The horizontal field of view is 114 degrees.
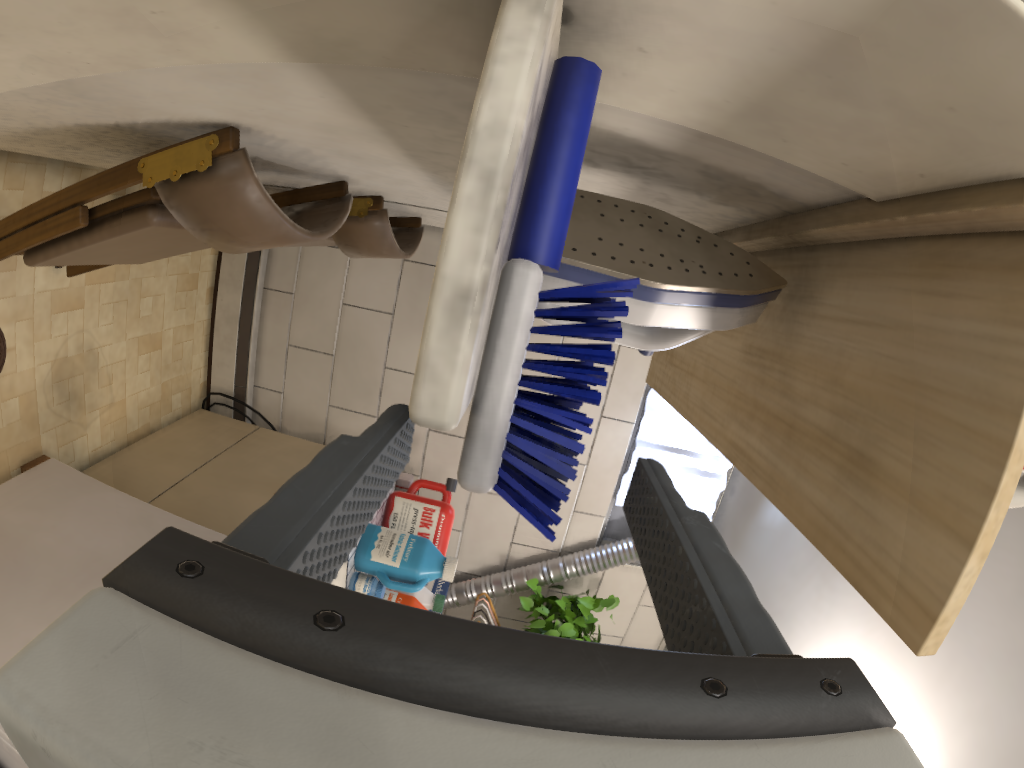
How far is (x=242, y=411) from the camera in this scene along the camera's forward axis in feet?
6.270

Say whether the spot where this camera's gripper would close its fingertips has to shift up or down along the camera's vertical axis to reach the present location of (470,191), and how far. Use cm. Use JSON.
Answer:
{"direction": "up", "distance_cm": 8.7}

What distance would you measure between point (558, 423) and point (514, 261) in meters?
0.075

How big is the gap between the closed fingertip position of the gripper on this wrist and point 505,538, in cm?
191.8

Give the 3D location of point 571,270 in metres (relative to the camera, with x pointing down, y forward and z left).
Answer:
(-0.090, 0.398, -0.047)

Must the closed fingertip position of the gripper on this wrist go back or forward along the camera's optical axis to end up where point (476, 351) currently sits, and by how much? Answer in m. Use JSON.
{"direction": "back", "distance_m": 0.043}

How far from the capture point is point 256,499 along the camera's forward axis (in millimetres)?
1376

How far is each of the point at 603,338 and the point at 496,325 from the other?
1.65 inches

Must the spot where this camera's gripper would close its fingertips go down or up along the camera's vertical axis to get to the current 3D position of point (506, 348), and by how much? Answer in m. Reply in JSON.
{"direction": "up", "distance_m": 0.044}

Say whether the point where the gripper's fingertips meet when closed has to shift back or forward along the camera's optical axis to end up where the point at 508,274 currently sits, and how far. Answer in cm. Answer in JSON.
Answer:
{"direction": "back", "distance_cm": 2.1}

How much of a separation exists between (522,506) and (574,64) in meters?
0.182

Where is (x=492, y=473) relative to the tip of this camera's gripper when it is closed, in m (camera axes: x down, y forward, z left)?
(0.003, -0.012, 0.012)

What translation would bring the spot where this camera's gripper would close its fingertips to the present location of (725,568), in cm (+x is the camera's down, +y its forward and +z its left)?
(1.9, -8.3, -5.3)

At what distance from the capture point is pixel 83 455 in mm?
1195

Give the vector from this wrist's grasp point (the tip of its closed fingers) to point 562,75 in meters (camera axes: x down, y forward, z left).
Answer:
(-0.159, -0.020, -0.017)

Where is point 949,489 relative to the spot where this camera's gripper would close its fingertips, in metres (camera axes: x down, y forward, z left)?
(0.028, 0.003, -0.240)

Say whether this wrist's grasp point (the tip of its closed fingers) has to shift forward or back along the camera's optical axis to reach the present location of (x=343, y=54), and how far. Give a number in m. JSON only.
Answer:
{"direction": "forward", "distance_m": 0.053}

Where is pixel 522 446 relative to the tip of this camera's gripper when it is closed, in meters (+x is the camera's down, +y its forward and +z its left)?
(-0.007, -0.012, 0.000)

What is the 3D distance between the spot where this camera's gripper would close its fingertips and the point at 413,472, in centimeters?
184.3

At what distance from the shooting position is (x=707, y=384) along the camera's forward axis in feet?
2.112
